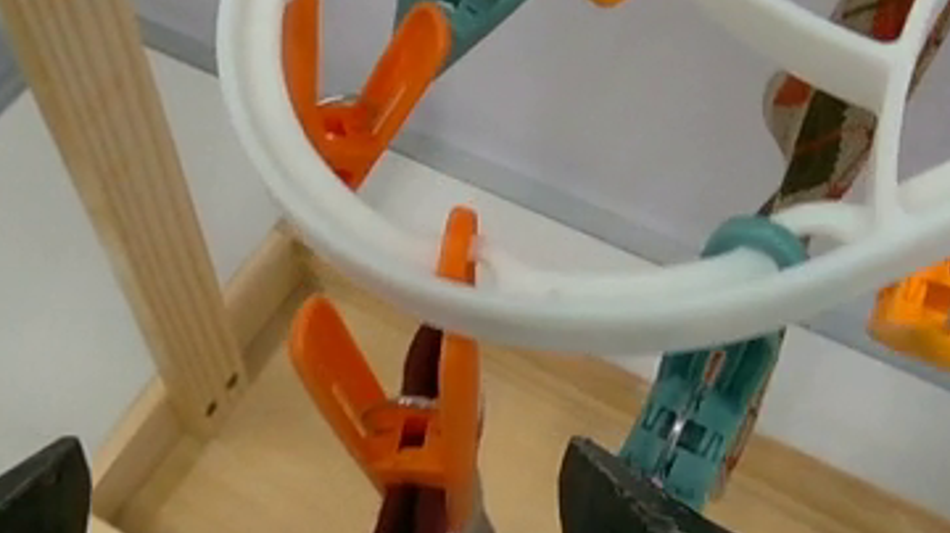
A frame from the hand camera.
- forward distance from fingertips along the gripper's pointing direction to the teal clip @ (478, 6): 10 cm
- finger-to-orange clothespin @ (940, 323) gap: 9 cm
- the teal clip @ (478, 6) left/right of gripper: right
